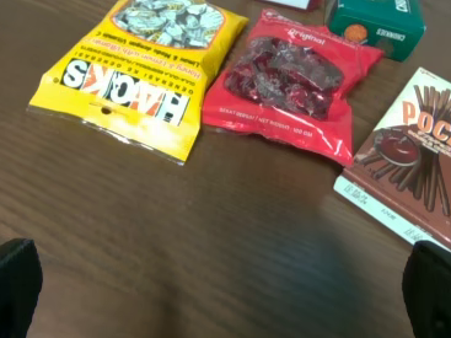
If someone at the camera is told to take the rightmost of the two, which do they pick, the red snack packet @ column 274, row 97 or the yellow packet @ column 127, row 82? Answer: The red snack packet
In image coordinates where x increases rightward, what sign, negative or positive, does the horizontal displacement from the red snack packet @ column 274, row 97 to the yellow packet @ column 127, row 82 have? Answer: Negative
